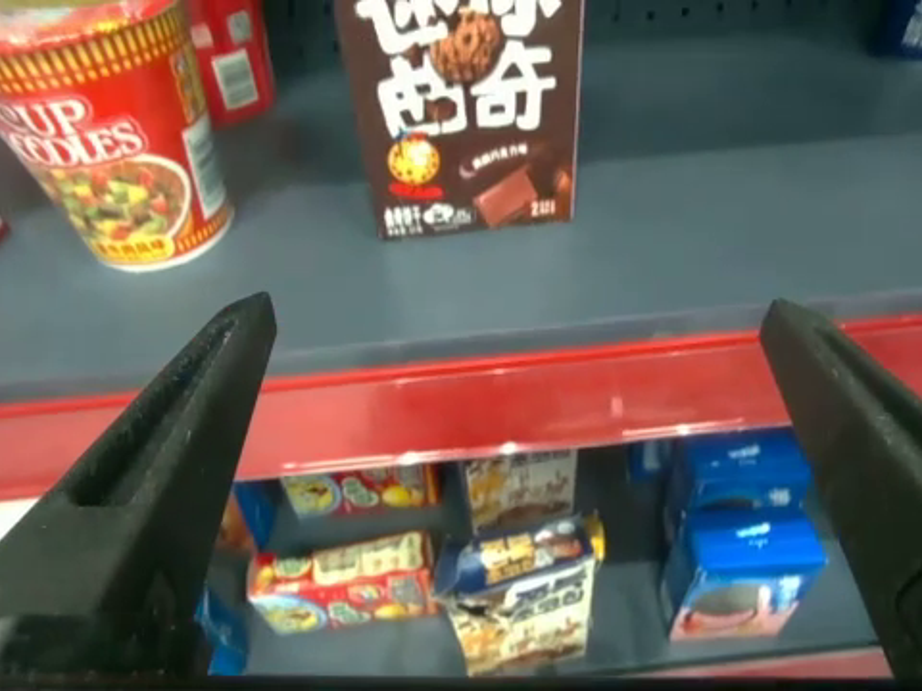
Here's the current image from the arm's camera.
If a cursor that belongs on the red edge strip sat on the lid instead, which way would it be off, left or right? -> right
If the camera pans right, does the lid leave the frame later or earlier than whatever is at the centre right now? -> later
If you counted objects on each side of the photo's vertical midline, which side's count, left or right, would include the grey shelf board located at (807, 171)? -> right
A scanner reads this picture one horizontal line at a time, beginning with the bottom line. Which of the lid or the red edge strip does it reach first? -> the lid
